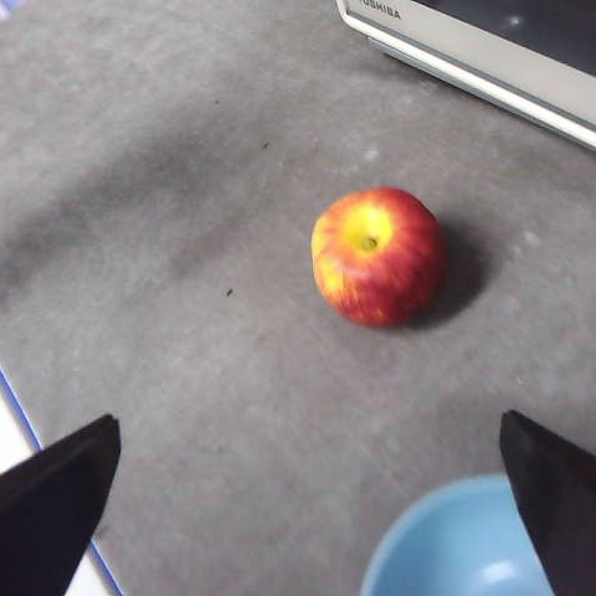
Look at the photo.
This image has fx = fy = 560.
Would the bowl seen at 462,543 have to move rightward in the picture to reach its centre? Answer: no
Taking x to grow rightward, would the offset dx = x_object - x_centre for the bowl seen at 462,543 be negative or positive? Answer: positive
